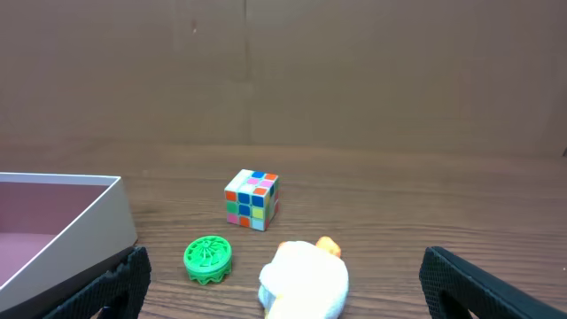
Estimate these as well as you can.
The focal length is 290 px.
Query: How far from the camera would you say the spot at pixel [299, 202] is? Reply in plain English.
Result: Looking through the camera, the spot at pixel [299, 202] is about 44.5 cm away.
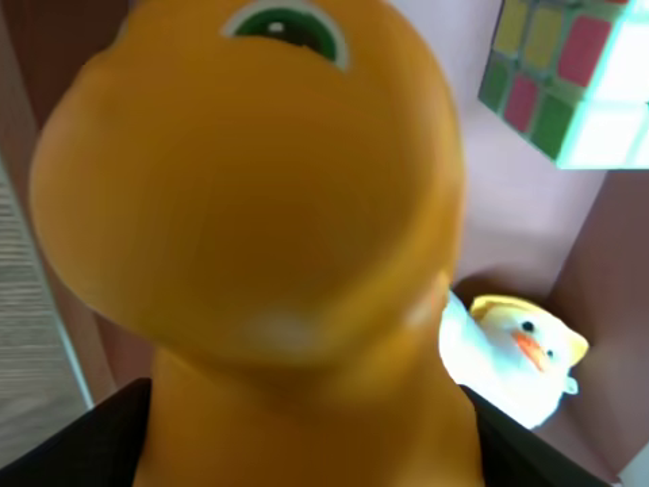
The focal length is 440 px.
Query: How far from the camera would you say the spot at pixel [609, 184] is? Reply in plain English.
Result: Looking through the camera, the spot at pixel [609, 184] is about 18.9 cm away.
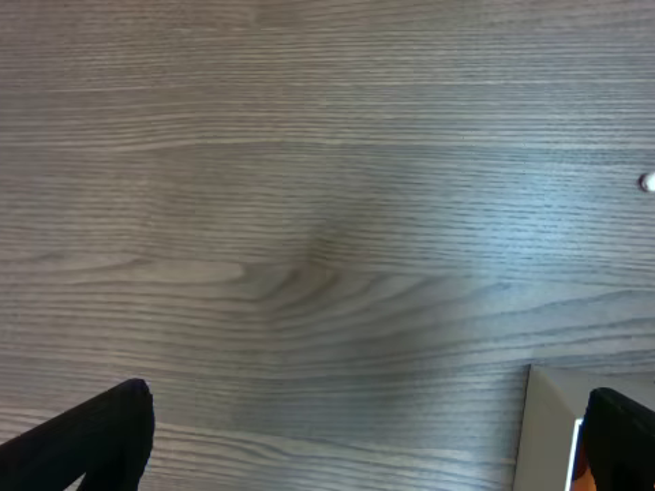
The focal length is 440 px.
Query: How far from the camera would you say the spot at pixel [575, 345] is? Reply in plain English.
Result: Looking through the camera, the spot at pixel [575, 345] is about 27.9 cm away.
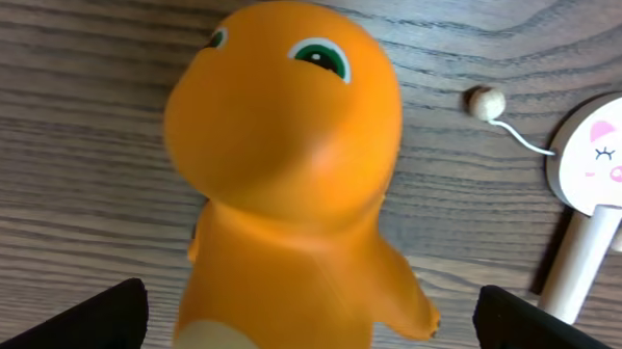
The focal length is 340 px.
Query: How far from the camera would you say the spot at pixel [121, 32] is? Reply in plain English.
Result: Looking through the camera, the spot at pixel [121, 32] is about 12.4 cm away.
